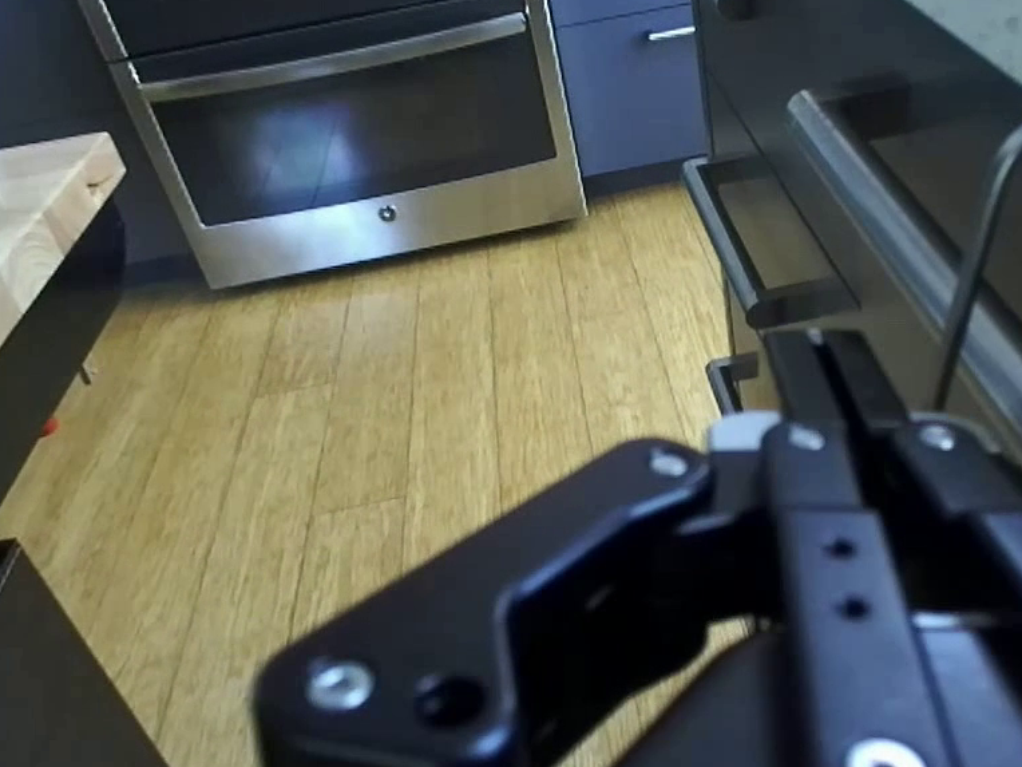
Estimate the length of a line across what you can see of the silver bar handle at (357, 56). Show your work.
Physical size ≈ 64.1 cm
Opposite edges: (145, 97), (526, 24)
Size in pixels = √((526 - 145)² + (97 - 24)²) = 388 px
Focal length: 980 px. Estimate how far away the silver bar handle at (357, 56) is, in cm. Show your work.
Depth = focal length × physical size / size in pixels = 980 × 64.1 / 388 = 161.9 cm
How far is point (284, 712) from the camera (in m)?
0.082
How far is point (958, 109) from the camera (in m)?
0.235
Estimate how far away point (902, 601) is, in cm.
9.1
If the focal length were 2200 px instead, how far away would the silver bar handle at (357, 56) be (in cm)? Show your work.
Depth = focal length × physical size / size in pixels = 2200 × 64.1 / 388 = 363.5 cm
